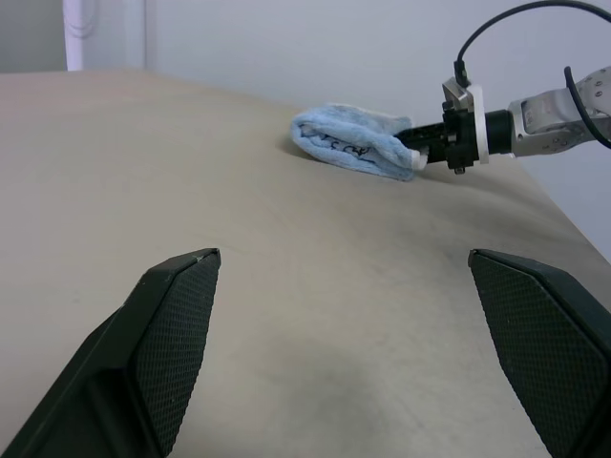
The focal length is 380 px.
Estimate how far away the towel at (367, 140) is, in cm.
40.9
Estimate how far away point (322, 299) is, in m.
0.21
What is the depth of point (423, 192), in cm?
38.7
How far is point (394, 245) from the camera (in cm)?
27.6
